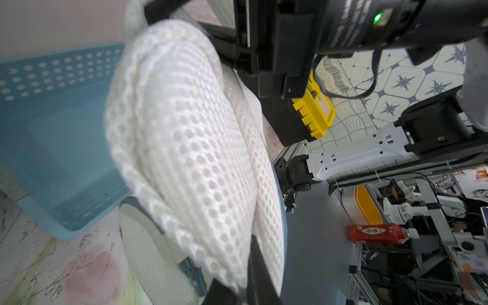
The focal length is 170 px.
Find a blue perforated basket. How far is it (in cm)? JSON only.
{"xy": [55, 155], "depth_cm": 26.6}
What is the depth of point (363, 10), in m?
0.09
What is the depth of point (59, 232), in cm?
19.0
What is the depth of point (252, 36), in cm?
9.3
